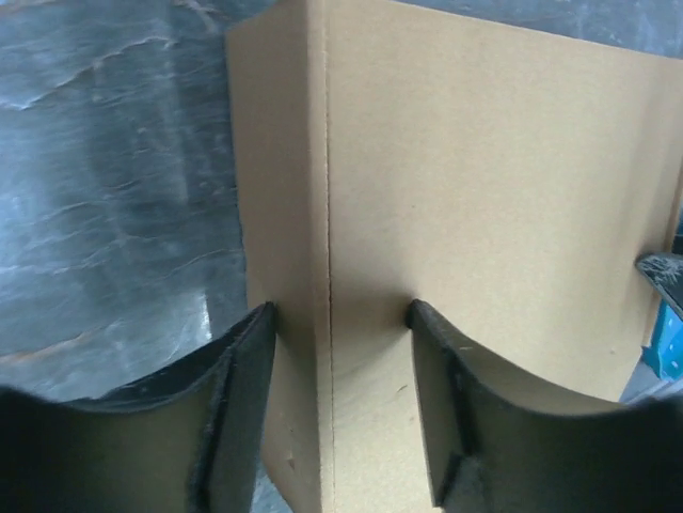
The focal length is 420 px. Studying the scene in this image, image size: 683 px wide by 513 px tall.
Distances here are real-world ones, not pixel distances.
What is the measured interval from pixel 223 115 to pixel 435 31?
79 mm

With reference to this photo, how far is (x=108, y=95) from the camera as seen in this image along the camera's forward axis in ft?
0.427

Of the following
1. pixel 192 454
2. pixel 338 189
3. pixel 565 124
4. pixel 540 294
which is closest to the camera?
pixel 192 454

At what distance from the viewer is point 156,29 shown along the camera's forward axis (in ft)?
0.436

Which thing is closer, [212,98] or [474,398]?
[474,398]

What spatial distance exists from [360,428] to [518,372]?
7.4 cm

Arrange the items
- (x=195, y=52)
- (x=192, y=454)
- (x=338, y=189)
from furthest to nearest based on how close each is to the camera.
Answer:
(x=195, y=52) → (x=338, y=189) → (x=192, y=454)

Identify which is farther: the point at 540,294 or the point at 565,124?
the point at 540,294

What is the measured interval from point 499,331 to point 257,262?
0.350 ft

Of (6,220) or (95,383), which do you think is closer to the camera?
(6,220)

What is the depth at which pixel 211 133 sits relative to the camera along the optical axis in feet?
0.495

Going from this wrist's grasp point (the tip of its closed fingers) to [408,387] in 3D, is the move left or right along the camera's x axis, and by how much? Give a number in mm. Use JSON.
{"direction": "right", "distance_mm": 24}

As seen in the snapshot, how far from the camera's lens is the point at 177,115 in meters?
0.143

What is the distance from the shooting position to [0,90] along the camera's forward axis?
116 mm

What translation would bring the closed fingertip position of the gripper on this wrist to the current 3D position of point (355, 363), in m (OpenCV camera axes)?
(0.004, 0.015, -0.016)

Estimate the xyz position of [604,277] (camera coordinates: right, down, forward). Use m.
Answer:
(0.143, 0.011, 0.230)

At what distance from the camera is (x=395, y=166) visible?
12.3cm

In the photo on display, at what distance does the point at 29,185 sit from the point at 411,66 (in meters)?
0.119

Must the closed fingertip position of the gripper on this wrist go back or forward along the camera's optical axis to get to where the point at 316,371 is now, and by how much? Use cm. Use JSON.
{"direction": "back", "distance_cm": 2.3}

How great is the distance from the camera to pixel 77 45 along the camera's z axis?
4.84 inches

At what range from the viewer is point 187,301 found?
0.529 ft

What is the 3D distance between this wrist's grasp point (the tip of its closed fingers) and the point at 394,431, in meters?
0.050

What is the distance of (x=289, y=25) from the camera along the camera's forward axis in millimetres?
106

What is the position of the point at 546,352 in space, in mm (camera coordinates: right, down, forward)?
(101, 48, 211)

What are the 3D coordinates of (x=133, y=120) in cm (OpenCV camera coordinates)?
(-7.0, -4.5, 13.6)

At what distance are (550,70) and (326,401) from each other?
143mm

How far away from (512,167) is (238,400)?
0.126 meters
